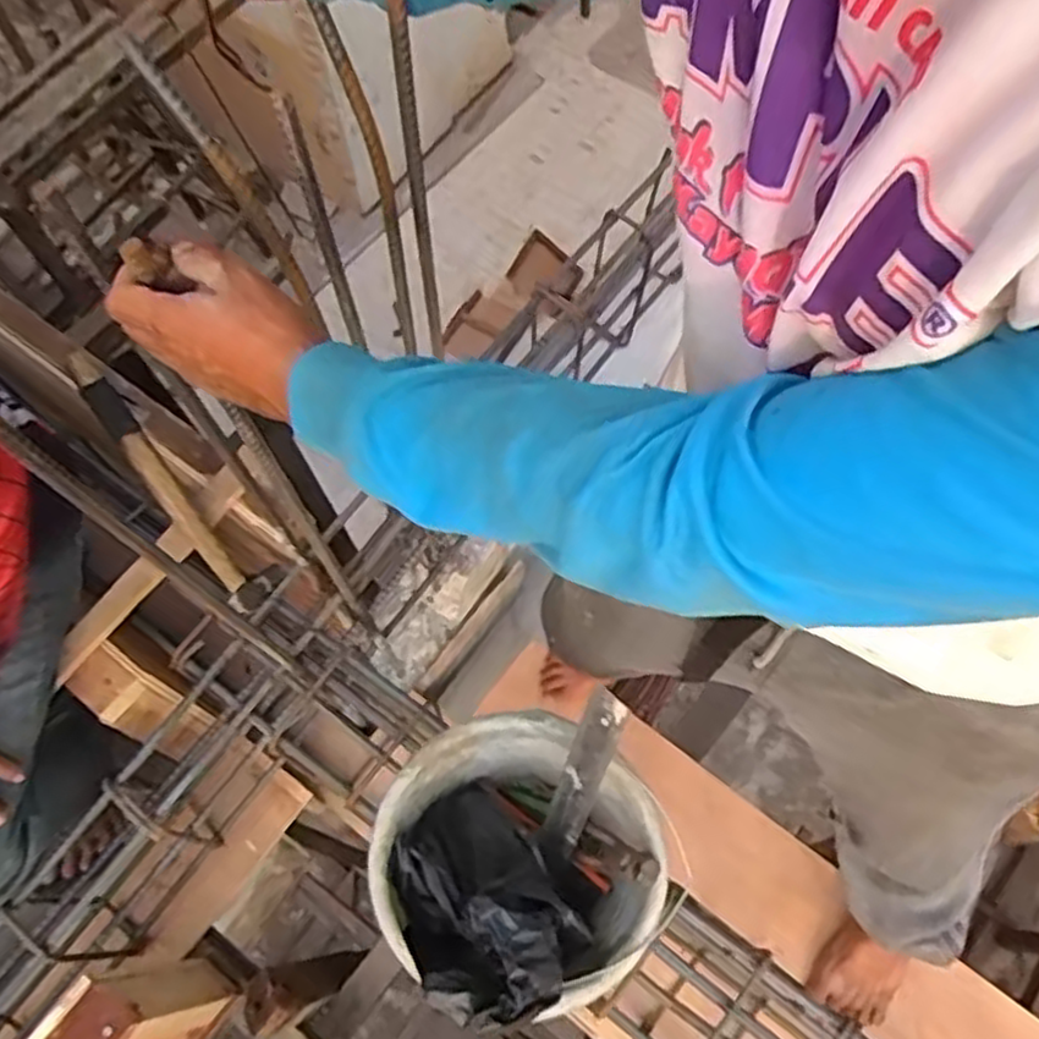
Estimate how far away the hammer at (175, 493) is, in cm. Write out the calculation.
Opposite edges: (71, 370), (263, 604)
Physical size across the line of sight ≈ 34.7 cm
Size in the image = √((263 − 71)² + (604 − 370)²) = 303 px
Focal length ≈ 860 px
Depth = focal length × physical size / size in the image = 860 × 34.7 / 303 = 98.5 cm
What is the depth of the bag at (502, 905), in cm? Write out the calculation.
Opposite edges: (424, 810), (550, 1007)
Physical size across the line of sight ≈ 20.0 cm
Size in the image = √((550 − 424)² + (1007 − 810)²) = 234 px
Depth = focal length × physical size / size in the image = 860 × 20.0 / 234 = 73.5 cm
